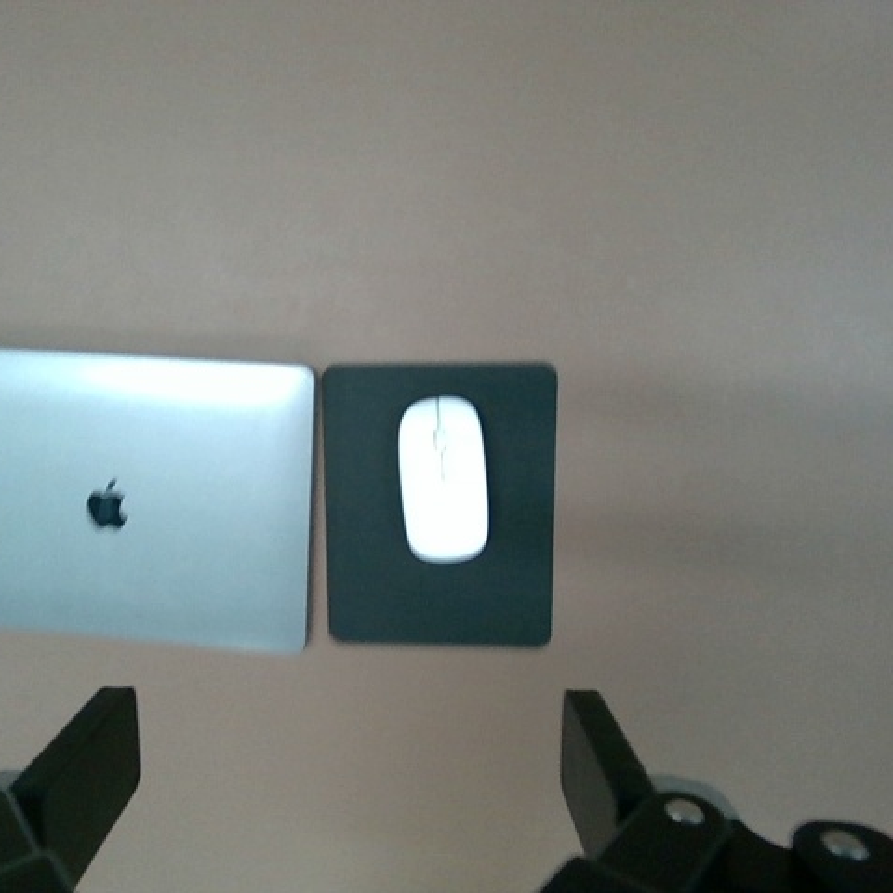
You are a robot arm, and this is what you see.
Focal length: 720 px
From the wrist camera view, how far is the white mouse from the fingertips?
=> About 13.5 inches
Looking at the image, is the silver laptop situated on the gripper's left or right?
=> Left
